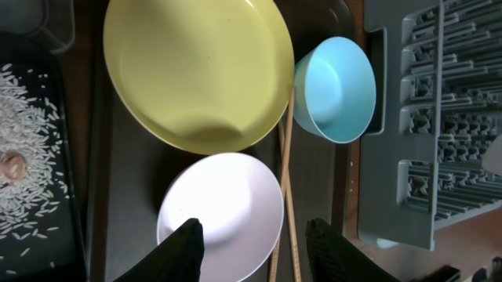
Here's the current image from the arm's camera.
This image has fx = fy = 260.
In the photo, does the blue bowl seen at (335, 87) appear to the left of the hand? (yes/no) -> No
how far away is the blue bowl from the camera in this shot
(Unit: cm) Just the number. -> 33.9
